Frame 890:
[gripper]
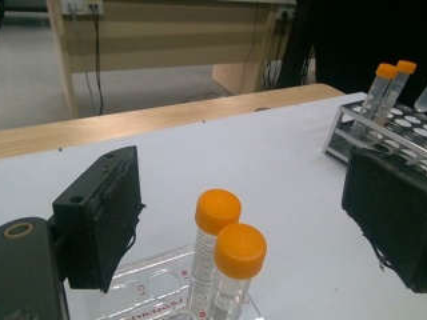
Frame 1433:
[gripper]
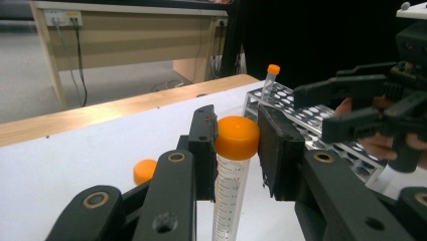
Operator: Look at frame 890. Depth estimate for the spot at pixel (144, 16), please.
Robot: Approximately 139.6cm.
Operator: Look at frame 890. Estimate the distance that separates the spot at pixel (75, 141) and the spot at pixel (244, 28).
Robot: Approximately 149.4cm.
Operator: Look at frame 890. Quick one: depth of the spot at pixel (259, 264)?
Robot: Approximately 11.5cm.
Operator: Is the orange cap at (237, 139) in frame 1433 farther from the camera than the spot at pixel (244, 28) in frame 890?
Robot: No.
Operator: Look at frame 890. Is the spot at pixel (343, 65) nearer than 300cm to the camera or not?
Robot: Yes.
